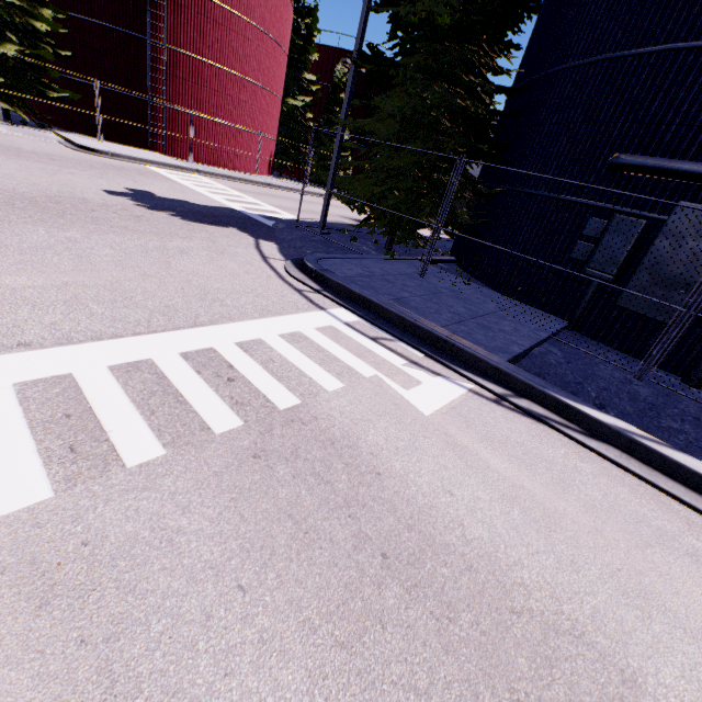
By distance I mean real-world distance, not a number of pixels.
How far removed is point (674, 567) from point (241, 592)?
3.63 m

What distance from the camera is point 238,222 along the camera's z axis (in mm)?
11336

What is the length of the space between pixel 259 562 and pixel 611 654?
2.36 meters

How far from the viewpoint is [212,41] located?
2244cm

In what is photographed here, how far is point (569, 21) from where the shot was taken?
9.64 metres

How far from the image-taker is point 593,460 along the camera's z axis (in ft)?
13.9

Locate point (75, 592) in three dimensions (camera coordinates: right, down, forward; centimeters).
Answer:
(-147, 129, 187)

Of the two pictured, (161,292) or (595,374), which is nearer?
(161,292)

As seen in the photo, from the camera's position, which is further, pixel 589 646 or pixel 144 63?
pixel 144 63

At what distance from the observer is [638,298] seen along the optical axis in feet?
25.8

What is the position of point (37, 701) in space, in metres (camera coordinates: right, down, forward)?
(-1.34, 1.50, 1.51)

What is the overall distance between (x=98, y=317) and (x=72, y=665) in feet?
12.2

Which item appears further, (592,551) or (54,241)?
(54,241)

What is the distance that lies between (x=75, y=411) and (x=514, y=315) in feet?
27.8

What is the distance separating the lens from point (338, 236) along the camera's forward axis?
42.5 feet

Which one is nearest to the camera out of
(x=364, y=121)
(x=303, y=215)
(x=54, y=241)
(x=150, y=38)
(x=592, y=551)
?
(x=592, y=551)

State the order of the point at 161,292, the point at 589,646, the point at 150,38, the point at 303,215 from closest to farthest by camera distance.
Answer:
the point at 589,646, the point at 161,292, the point at 303,215, the point at 150,38

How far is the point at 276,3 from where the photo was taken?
24781 mm

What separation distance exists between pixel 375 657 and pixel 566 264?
997cm

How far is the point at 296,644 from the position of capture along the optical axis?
1.91 meters

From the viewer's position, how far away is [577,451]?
4.32 metres

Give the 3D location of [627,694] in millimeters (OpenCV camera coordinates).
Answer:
(1654, 2053, 2096)

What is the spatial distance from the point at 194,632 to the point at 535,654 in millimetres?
2027
